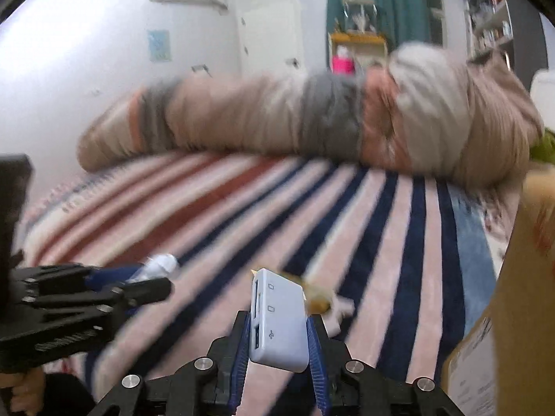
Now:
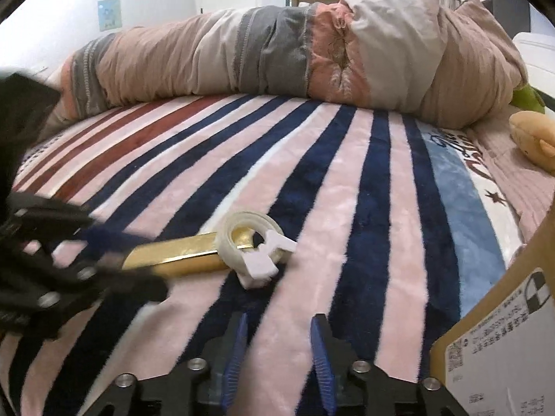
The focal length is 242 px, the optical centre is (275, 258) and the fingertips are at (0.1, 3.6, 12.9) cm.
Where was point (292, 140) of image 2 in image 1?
[354, 213]
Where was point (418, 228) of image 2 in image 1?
[439, 287]
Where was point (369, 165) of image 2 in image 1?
[409, 236]
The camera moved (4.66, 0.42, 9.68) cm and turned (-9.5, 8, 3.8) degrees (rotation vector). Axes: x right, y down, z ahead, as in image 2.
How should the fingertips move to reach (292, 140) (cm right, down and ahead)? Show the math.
Match in image 1: (354, 213)
Lens distortion: too large to triangulate
Estimated depth ≈ 28.0 cm
Right of the camera ≈ 2.1 cm
Down from the camera ≈ -14.9 cm
Offset = (right, down, depth) - fingertips = (2.1, -14.9, 28.0) - (0.1, 3.6, 12.9) = (2.0, -18.5, 15.1) cm
Between the fingers? no
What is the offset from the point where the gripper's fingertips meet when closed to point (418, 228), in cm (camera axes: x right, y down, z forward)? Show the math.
Match in image 1: (439, 287)
Lens distortion: too large to triangulate
Estimated depth ≈ 17.8 cm
Right of the camera ≈ 12.1 cm
Down from the camera ≈ -2.5 cm
Offset = (right, down, depth) - fingertips = (12.1, -2.5, 17.8) - (0.1, 3.6, 12.9) = (12.0, -6.1, 4.9) cm
Between the fingers? no
